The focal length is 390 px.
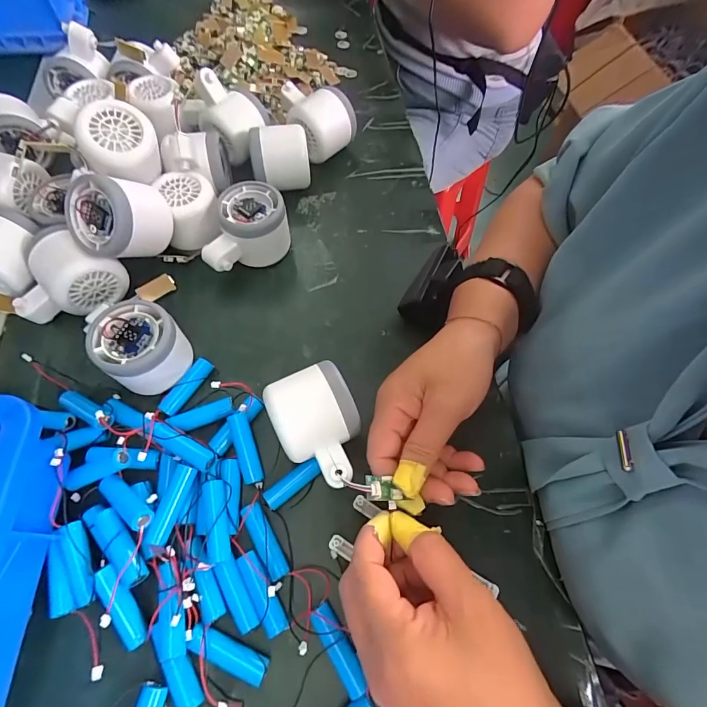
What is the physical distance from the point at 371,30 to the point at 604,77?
0.905 meters

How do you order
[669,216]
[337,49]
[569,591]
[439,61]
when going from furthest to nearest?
[439,61] → [337,49] → [569,591] → [669,216]

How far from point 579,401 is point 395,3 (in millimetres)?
697

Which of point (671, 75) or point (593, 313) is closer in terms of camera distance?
point (593, 313)

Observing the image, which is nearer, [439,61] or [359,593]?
[359,593]

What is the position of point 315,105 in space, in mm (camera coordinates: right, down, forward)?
(-38, -249, 390)

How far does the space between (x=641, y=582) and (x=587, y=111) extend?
1.302 m

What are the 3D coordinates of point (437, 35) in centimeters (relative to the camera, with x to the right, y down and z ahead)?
(12.8, -48.5, 59.3)

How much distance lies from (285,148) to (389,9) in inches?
17.96

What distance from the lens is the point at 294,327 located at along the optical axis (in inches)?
13.37

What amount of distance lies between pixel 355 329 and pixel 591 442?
0.194m

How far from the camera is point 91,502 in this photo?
10.43 inches

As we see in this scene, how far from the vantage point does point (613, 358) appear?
24.0 centimetres

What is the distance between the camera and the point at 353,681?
0.226 metres

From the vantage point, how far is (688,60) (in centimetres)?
115.4

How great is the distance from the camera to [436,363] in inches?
9.74

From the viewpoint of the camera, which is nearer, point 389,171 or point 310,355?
point 310,355

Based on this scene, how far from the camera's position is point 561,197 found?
29.9 cm

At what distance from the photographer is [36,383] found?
31.3 centimetres

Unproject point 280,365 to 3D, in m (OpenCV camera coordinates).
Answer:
(-0.062, 0.010, 0.330)

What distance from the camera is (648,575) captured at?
20.4 cm

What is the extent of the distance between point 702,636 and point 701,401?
110 millimetres

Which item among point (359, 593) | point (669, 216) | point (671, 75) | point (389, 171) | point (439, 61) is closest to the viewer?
point (359, 593)
